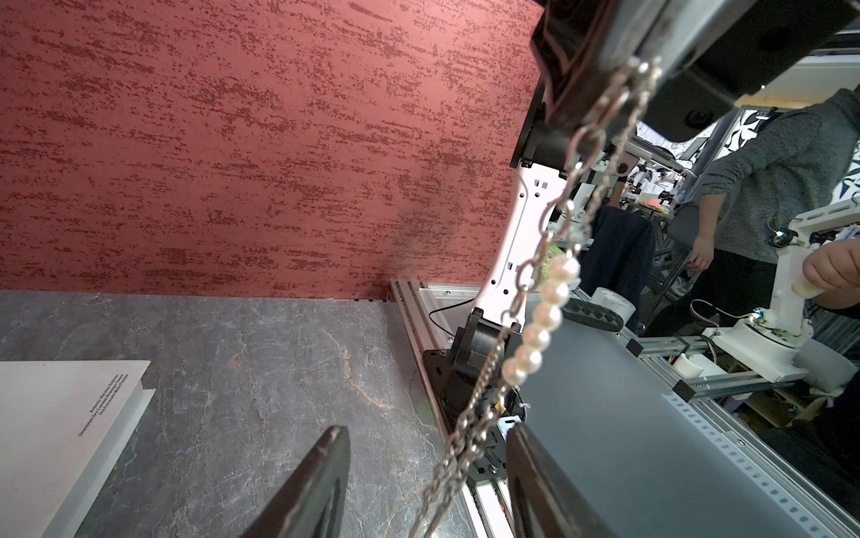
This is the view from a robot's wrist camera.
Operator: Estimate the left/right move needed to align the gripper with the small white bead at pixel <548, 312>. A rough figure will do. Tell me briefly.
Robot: It's 1 inch right.
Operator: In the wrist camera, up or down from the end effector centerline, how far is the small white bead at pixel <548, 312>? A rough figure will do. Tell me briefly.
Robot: Just 2 inches up.
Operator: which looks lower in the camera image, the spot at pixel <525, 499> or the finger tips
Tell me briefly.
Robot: In the camera image, the spot at pixel <525, 499> appears lower than the finger tips.
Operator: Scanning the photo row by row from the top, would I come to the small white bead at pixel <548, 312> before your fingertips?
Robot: Yes.
